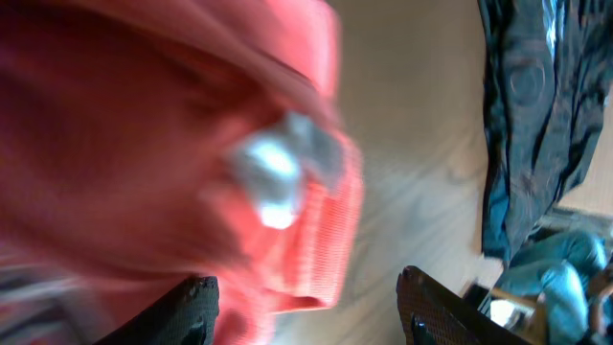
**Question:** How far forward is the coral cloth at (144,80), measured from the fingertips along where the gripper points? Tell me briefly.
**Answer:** About 6.6 centimetres.

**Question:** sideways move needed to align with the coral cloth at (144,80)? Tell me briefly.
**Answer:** 7.0 centimetres left or so.

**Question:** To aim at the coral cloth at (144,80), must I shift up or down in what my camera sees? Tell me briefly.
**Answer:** Should be up.

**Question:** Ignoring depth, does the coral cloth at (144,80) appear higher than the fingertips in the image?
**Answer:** Yes.

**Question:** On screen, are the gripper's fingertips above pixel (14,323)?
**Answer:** Yes.

